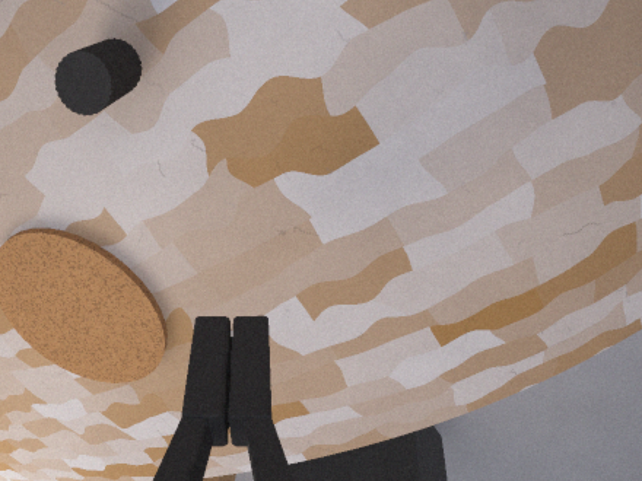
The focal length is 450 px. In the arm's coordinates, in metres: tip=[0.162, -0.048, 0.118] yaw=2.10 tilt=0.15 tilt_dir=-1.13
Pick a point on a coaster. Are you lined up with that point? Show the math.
Coaster: pixel (79, 305)
Spot straight below the gripper: (251, 267)
Offset right in the picture ≈ -0.078 m
Offset up in the picture ≈ -0.027 m
Picture right, in the arm's axes = (cos(yaw), sin(yaw)) = (cos(2.10), sin(2.10)) = (-0.505, 0.863)
Picture up, in the arm's axes = (-sin(yaw), cos(yaw)) = (-0.863, -0.505)
Move = offset right · picture right + offset up · picture up = -0.078 · (-0.505, 0.863) + (-0.027) · (-0.863, -0.505) = (0.063, -0.054) m
Goal = tip + move = (0.162, -0.048) + (0.063, -0.054) = (0.225, -0.102) m
Distance to move = √(0.063² + (-0.054)²) = 0.083 m
Lined up (within 0.02 m)? 0.083 ≥ 0.02, so no
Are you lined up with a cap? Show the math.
Cap: pixel (97, 76)
Spot straight below the gripper: (251, 267)
Offset right in the picture ≈ -0.038 m
Offset up in the picture ≈ 0.078 m
Picture right, in the arm's axes = (cos(yaw), sin(yaw)) = (cos(2.10), sin(2.10)) = (-0.505, 0.863)
Picture up, in the arm's axes = (-sin(yaw), cos(yaw)) = (-0.863, -0.505)
Move = offset right · picture right + offset up · picture up = -0.038 · (-0.505, 0.863) + 0.078 · (-0.863, -0.505) = (-0.048, -0.072) m
Goal = tip + move = (0.162, -0.048) + (-0.048, -0.072) = (0.114, -0.120) m
Distance to move = √((-0.048)² + (-0.072)²) = 0.087 m
Lined up (within 0.02 m)? 0.087 ≥ 0.02, so no
